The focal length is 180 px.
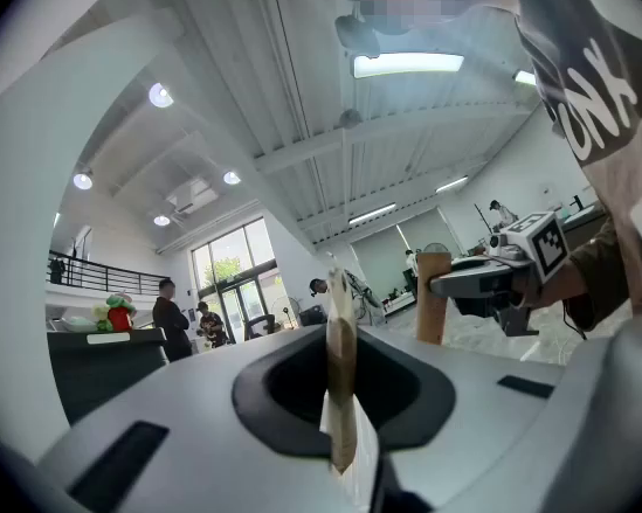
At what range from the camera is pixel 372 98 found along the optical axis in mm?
1378

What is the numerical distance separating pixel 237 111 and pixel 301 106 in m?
0.574

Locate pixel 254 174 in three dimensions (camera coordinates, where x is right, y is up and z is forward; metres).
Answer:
(-0.700, 0.831, 1.661)

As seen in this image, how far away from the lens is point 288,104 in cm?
126.2

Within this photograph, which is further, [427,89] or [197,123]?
[427,89]

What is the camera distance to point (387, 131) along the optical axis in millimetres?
1669

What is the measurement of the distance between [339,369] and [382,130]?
7.399ft

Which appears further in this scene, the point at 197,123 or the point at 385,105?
the point at 385,105

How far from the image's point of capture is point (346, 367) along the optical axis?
0.083m

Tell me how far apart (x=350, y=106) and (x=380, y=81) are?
409 millimetres

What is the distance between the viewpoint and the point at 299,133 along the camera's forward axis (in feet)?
5.334

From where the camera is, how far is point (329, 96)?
1.273 metres

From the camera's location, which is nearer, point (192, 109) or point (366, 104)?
point (192, 109)

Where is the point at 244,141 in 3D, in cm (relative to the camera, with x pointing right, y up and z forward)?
(-74.3, 106.9, 142.1)

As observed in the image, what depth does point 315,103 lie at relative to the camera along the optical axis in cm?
131.4

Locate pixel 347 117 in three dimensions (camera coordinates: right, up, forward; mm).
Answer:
(217, 1223, 1269)

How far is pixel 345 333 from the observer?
0.278ft

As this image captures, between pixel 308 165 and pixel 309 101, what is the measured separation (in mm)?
883

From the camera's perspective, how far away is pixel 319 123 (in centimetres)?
155.5

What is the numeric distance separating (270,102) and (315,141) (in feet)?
2.037

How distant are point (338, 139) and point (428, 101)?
1329mm
